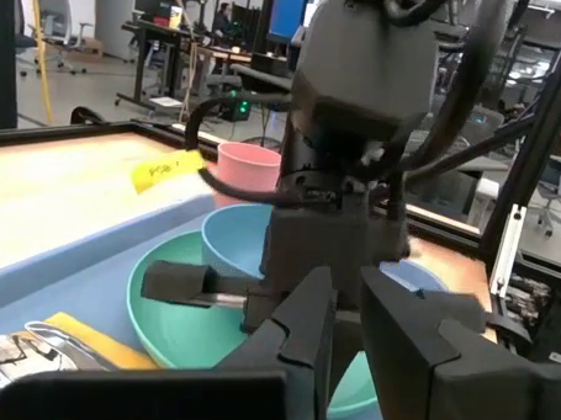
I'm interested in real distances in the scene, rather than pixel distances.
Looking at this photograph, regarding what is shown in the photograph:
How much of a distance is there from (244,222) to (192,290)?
0.578ft

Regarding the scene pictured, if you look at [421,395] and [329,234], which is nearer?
[421,395]

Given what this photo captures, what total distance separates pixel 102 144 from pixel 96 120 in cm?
8.9

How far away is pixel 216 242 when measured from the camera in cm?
36.2

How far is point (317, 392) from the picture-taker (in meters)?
0.063

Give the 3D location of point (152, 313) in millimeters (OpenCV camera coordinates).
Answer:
(-104, 85, 333)

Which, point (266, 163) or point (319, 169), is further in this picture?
point (266, 163)

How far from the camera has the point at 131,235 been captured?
0.437 m

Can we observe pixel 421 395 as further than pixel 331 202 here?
No

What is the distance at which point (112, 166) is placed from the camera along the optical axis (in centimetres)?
65.2

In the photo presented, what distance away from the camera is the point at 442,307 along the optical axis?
0.212 m

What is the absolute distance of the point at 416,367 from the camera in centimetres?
6.5

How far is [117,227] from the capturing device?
0.425 m

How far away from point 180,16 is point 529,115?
4674mm

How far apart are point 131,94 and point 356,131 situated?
5.299 m

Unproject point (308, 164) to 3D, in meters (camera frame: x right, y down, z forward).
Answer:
(0.016, -0.025, 0.216)

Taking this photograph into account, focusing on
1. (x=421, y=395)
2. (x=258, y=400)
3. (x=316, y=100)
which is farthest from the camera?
(x=316, y=100)

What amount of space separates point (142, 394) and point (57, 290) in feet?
1.192

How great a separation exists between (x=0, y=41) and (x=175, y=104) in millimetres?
2588

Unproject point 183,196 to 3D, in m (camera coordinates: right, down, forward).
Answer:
(-0.144, -0.020, 0.606)

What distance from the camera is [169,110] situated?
4.736 meters

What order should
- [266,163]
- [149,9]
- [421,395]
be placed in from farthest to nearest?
1. [149,9]
2. [266,163]
3. [421,395]

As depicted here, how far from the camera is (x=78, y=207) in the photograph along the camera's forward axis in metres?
0.500
